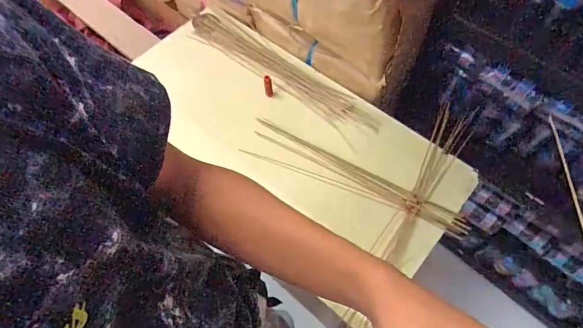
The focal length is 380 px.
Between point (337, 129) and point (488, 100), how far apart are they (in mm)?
371

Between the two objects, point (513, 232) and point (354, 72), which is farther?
point (513, 232)

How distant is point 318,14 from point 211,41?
34.7 centimetres

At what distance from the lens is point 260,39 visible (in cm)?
95.1

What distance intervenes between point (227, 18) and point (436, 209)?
713 millimetres

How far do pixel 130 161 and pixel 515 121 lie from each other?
87.7cm

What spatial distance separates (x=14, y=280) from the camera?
0.189 meters

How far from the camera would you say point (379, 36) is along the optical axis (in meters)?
0.689

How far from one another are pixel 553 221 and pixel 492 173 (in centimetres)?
20.1

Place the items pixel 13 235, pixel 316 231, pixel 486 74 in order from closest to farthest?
pixel 13 235 < pixel 316 231 < pixel 486 74

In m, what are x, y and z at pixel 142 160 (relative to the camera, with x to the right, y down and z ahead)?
(-0.118, -0.003, 0.297)

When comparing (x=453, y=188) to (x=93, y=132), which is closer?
(x=93, y=132)

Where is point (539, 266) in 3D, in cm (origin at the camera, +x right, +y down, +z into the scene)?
(73.8, 30.5, 111.6)

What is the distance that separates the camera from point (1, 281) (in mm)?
184

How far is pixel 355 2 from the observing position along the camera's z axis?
0.651 m

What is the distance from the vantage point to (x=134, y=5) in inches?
52.05

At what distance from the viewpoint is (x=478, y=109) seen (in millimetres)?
905

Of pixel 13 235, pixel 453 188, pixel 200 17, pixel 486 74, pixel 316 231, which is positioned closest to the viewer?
pixel 13 235

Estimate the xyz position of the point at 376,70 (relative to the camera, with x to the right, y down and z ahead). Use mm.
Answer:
(174, -192, 769)

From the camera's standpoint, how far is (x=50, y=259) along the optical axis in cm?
20.5

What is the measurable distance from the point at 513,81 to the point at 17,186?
886 millimetres

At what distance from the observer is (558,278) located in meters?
1.101

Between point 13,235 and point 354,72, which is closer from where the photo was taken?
point 13,235
